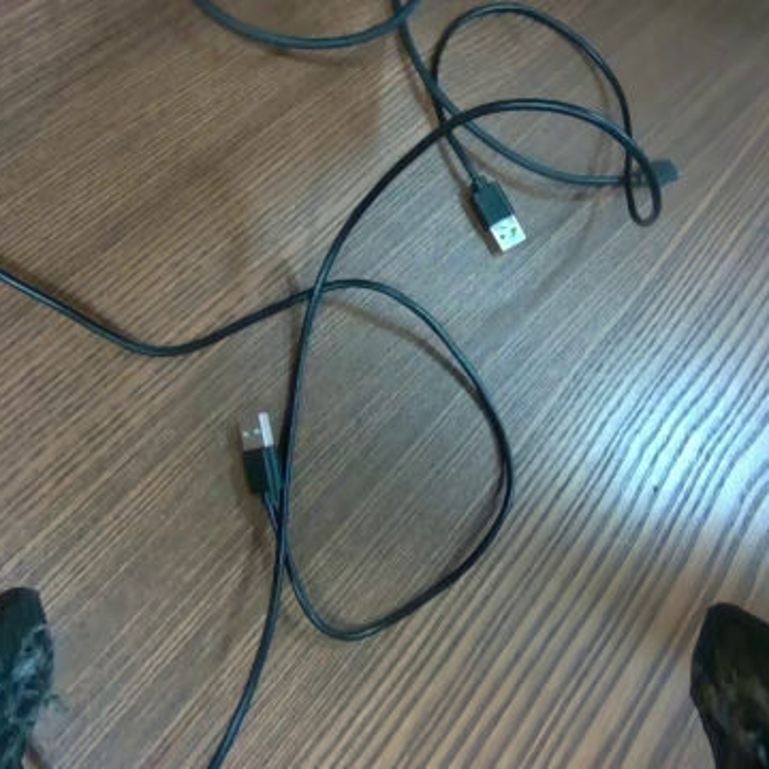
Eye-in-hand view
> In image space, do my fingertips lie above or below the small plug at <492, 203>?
below
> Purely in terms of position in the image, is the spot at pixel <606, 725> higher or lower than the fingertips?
lower
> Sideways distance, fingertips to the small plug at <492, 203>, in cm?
5.1 right
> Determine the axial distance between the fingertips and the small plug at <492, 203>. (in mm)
250
